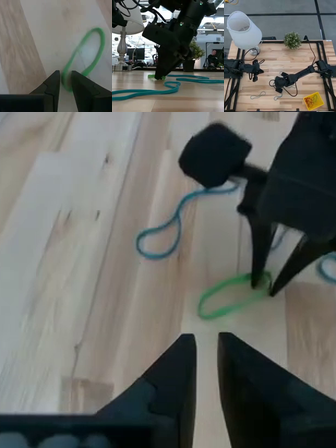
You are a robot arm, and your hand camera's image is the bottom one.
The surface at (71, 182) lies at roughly 0.365 m from the camera.
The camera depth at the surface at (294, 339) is 0.288 m.
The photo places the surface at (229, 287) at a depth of 0.311 m.
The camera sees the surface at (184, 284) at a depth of 0.310 m.
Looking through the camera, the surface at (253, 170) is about 0.266 m away.
